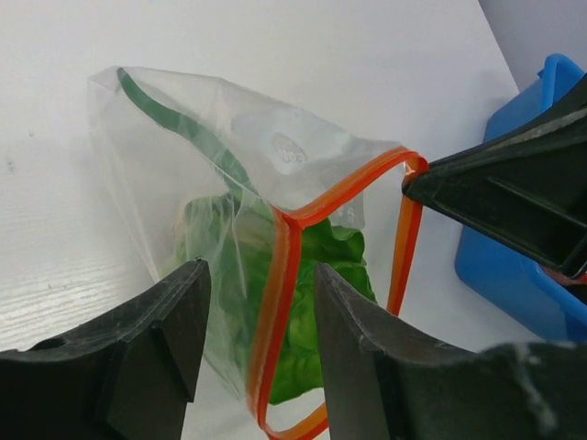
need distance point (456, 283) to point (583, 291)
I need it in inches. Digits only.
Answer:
5.9
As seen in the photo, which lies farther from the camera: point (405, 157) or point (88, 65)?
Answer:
point (88, 65)
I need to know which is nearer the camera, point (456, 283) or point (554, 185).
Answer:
point (554, 185)
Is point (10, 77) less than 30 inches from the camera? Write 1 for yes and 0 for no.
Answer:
1
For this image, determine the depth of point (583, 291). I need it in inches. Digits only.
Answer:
20.5
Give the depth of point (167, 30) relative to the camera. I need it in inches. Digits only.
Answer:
17.9
